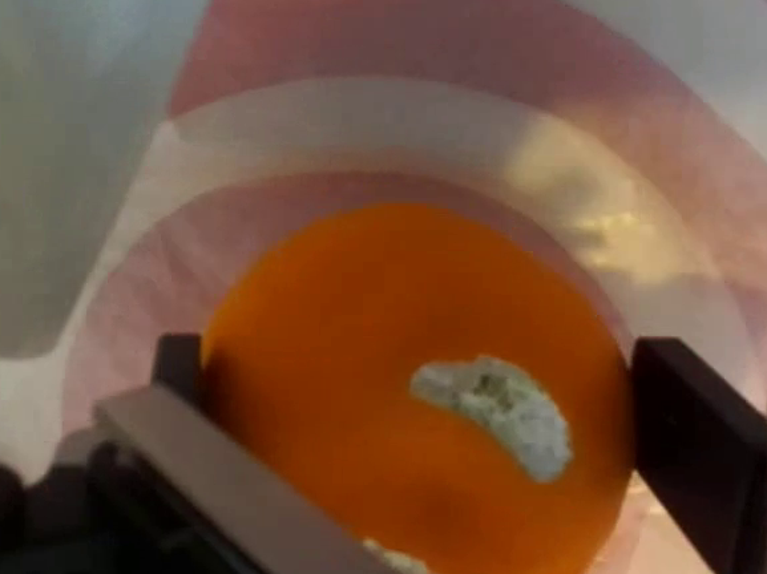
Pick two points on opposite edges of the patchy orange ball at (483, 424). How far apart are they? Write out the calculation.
Real span ≈ 6.8 cm
Opposite edges: (256, 261), (616, 519)
Apparent span = √((616 − 256)² + (519 − 261)²) = 443 px
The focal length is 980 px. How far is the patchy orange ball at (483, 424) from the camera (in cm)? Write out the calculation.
Distance = focal length × real span ÷ apparent span = 980 × 6.8 ÷ 443 = 15.0 cm
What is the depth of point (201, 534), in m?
0.099
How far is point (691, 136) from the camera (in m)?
0.177
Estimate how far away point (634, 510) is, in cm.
19.7
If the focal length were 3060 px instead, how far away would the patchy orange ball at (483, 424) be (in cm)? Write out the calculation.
Distance = focal length × real span ÷ apparent span = 3060 × 6.8 ÷ 443 = 47.0 cm
